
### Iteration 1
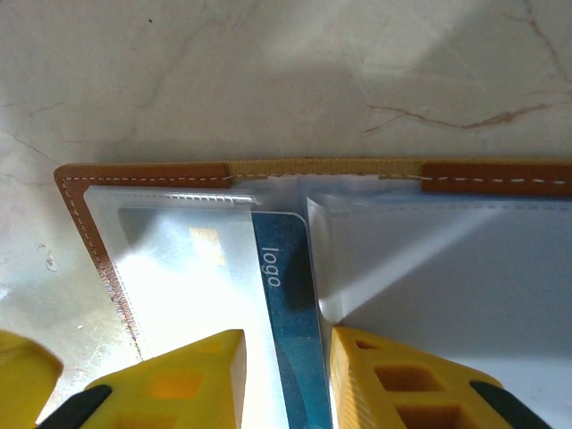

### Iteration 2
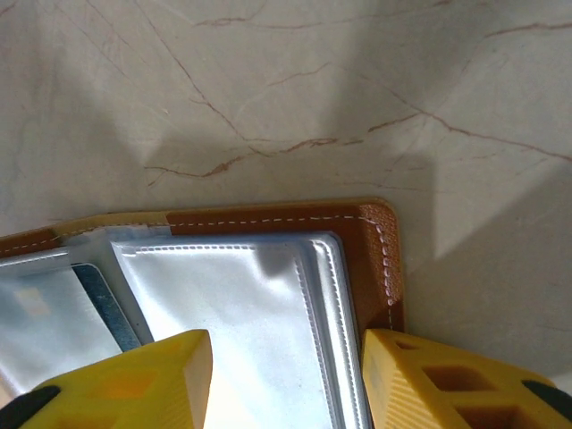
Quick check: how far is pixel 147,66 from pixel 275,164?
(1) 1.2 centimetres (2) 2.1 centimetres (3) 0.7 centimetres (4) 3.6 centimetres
(4) 3.6 centimetres
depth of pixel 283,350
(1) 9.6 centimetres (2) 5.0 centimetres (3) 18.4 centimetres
(1) 9.6 centimetres
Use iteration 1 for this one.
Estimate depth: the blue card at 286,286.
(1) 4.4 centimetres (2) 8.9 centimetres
(2) 8.9 centimetres
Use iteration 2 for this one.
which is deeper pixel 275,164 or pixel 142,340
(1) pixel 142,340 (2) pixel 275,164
(1) pixel 142,340
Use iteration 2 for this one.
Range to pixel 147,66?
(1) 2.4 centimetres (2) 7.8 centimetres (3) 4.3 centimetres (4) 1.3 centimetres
(2) 7.8 centimetres
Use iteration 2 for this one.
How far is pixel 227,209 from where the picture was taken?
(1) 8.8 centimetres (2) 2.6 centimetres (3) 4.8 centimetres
(1) 8.8 centimetres
